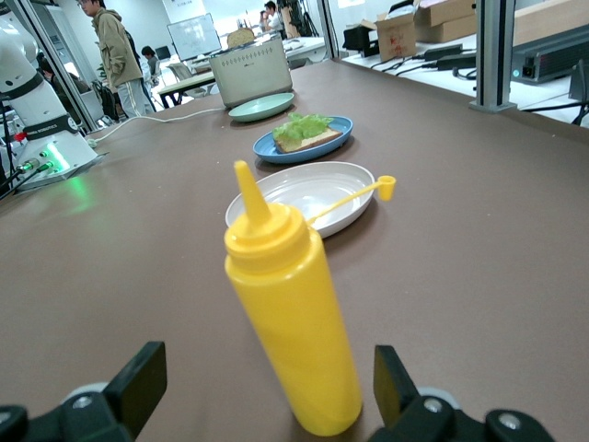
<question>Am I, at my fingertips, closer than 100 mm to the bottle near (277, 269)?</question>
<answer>Yes.</answer>
